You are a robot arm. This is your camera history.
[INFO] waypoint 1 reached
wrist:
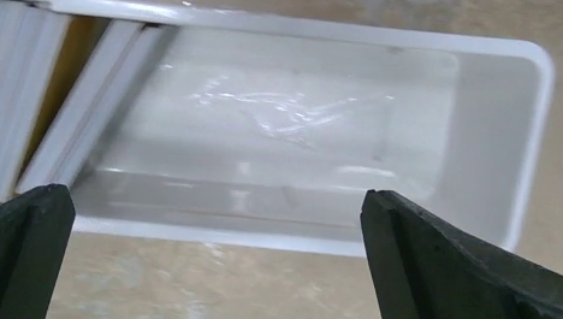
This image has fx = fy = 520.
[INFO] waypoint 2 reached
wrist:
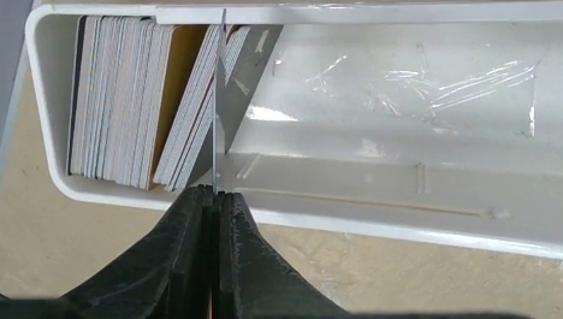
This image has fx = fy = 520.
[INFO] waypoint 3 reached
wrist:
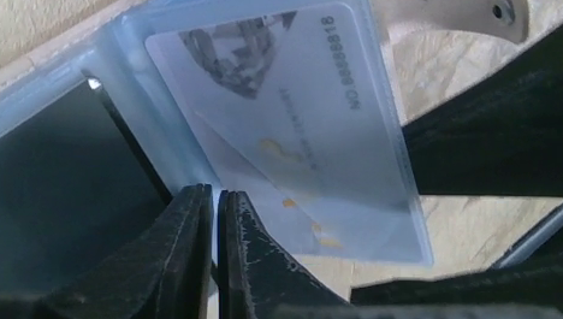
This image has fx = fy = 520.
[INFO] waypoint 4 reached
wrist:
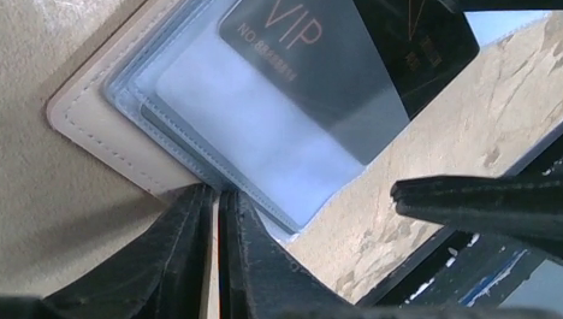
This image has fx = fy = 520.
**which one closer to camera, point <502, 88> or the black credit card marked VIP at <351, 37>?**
The black credit card marked VIP at <351, 37>.

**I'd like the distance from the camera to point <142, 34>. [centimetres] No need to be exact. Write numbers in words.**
Eleven centimetres.

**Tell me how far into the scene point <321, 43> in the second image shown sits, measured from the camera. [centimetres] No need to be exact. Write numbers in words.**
Twenty-five centimetres.

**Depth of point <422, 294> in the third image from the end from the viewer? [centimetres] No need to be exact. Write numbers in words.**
Thirty centimetres.

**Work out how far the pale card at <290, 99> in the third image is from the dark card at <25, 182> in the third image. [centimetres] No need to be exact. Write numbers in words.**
Seven centimetres.

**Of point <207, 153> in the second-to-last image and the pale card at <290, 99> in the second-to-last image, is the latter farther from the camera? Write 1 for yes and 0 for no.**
0

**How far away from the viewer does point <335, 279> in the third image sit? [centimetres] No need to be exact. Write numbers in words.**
Twenty-two centimetres.

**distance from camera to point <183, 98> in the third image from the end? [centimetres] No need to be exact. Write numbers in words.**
Twenty-two centimetres.

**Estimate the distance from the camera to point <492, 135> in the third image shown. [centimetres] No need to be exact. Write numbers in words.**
Twelve centimetres.

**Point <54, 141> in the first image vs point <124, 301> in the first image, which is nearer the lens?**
Point <54, 141> in the first image.

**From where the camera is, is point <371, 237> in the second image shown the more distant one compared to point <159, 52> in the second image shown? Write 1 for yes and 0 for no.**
1

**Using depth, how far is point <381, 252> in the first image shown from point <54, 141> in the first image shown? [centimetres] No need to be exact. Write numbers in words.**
Fourteen centimetres.

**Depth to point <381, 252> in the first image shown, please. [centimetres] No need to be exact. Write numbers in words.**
Fourteen centimetres.

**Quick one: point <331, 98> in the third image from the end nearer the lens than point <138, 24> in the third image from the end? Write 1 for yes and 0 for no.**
0

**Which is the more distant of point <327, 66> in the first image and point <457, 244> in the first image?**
Point <327, 66> in the first image.

